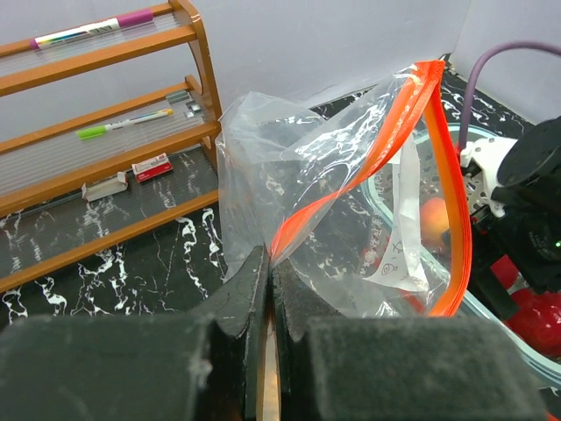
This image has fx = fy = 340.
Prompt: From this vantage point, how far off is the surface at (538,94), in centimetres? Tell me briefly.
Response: The camera is separated from the surface at (538,94) by 70.3 centimetres.

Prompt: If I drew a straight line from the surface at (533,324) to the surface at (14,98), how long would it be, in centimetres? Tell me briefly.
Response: Between the surface at (533,324) and the surface at (14,98), the distance is 77.8 centimetres.

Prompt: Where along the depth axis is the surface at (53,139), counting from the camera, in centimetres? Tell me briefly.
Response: The surface at (53,139) is at a depth of 50.9 centimetres.

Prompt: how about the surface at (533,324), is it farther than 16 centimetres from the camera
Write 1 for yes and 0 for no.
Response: 1

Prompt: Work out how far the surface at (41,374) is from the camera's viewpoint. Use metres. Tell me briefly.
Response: Looking through the camera, the surface at (41,374) is about 0.030 metres away.

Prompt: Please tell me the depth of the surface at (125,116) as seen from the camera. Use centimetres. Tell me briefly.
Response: The surface at (125,116) sits 52.8 centimetres from the camera.

